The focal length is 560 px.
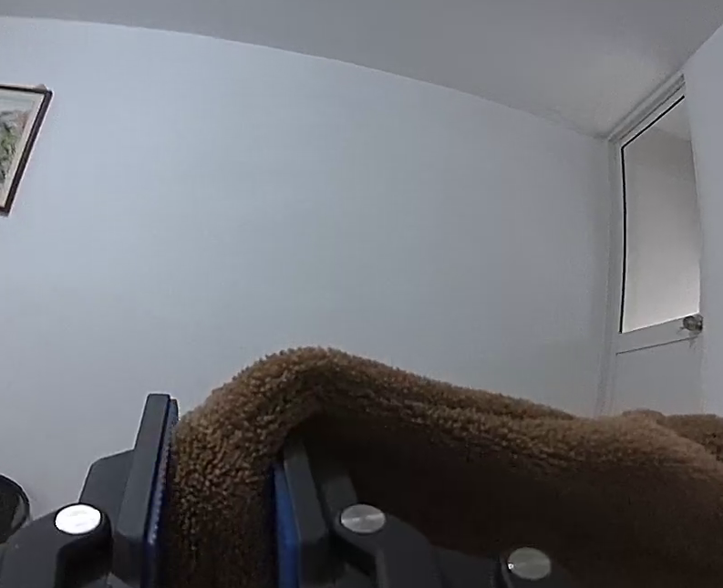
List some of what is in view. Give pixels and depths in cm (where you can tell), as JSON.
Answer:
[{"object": "brown fleece garment", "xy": [544, 521]}, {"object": "door", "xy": [654, 284], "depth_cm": 225.2}]

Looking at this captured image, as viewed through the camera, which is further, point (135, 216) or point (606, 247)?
point (606, 247)

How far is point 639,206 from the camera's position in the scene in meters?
2.44

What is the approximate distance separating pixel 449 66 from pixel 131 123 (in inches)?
55.69

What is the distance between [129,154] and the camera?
217.4 cm

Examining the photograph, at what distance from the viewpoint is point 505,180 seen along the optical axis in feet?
8.13

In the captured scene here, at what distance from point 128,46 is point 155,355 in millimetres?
1438

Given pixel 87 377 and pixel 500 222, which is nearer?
pixel 87 377

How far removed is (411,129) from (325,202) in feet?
1.76

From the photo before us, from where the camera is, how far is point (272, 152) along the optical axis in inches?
90.15

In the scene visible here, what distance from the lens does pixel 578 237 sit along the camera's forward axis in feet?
8.23

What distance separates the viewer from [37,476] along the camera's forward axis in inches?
73.82

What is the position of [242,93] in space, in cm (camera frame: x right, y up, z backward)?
(-49.8, 88.1, -231.7)

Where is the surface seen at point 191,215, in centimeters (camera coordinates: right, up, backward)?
(-67.9, 31.8, -218.0)

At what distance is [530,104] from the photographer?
2.46 m

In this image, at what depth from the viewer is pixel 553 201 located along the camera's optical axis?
2.51m

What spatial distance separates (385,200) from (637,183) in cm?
127.5
